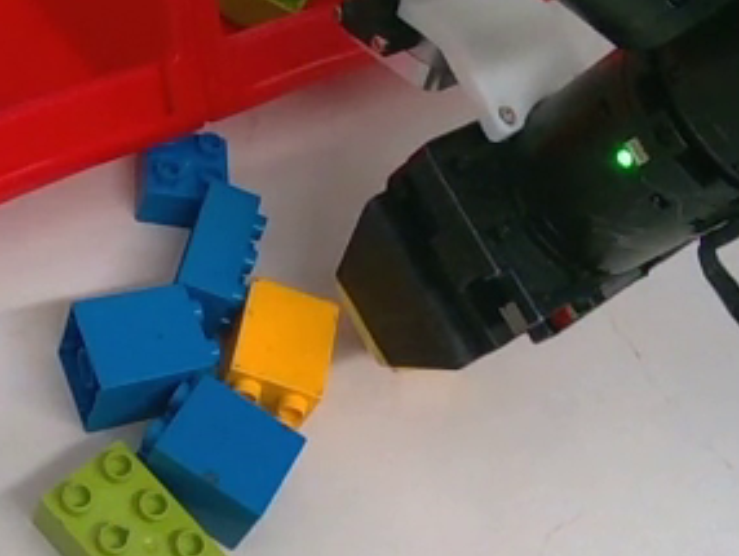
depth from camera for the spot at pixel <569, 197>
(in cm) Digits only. 28.5
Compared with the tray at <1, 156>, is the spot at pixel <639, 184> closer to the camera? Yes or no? yes
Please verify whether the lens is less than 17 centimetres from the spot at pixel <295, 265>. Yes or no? no
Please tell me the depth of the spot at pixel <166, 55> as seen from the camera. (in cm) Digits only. 36.0
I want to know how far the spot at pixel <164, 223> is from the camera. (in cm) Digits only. 37.7
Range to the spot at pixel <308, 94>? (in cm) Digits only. 44.6
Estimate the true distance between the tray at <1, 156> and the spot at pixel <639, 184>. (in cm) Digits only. 19.6
